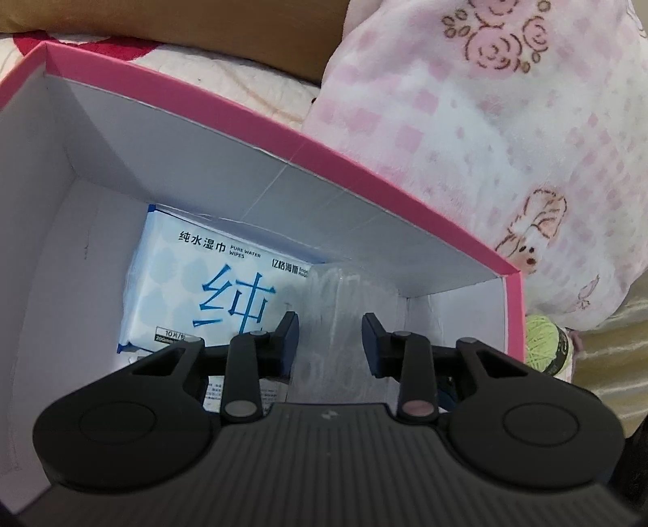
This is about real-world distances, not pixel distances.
How distant is the spot at pixel 478,131 from the spot at pixel 313,298? Round it.
Answer:
15 cm
What distance is the spot at pixel 478,131 from the camera at? Round it.
Answer:
17 cm
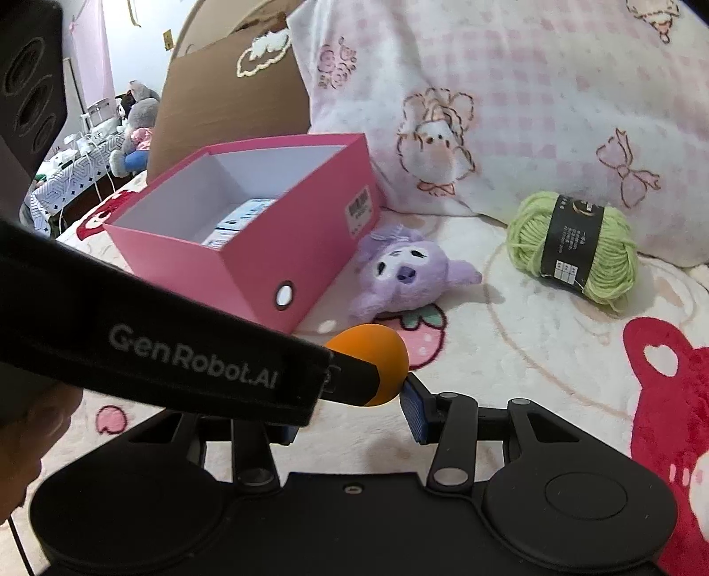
How distant is the spot at pixel 317,488 from the spot at pixel 540,551? Round it.
Answer:
4 cm
What distance is the spot at pixel 574,78 from the camera at? Round it.
Answer:
21 cm
